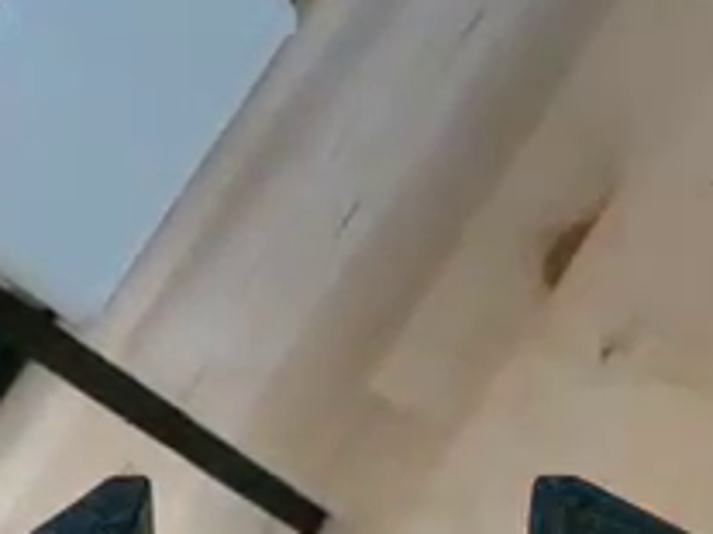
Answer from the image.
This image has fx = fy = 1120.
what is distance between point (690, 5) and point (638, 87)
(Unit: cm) 3.5cm
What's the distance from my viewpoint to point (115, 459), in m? 0.437m
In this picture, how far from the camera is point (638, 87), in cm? 39.3cm
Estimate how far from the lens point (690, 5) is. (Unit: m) 0.400m
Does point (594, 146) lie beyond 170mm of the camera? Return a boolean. true
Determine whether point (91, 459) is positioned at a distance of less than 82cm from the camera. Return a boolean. true
